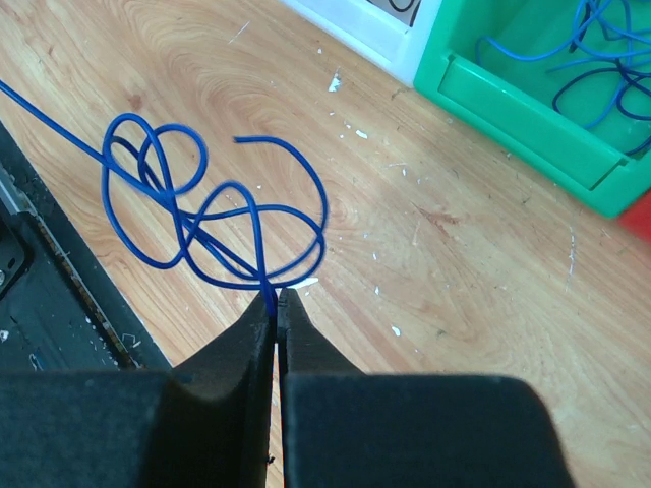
what is distance of point <433, 310> to the camera
Answer in mm. No need to be exact. Spell it out. two hundred fifty-nine millimetres
what's the gap in depth from point <422, 102> to point <197, 171>
Answer in mm. No need to be exact. Spell it out. forty-two millimetres
What's the distance from my viewpoint to point <58, 45> in mm? No need to be exact. Spell it out. three hundred ninety-four millimetres
distance camera point <267, 135>
Answer in mm. No need to be exact. Spell it out. three hundred eight millimetres
How far is point <220, 34> from where the picture was taken in mm? No need to be exact. Spell it out. three hundred thirty-two millimetres
So how far away from us is point <289, 315> in this picture in mm? No need to be exact. Spell it out. one hundred thirteen millimetres
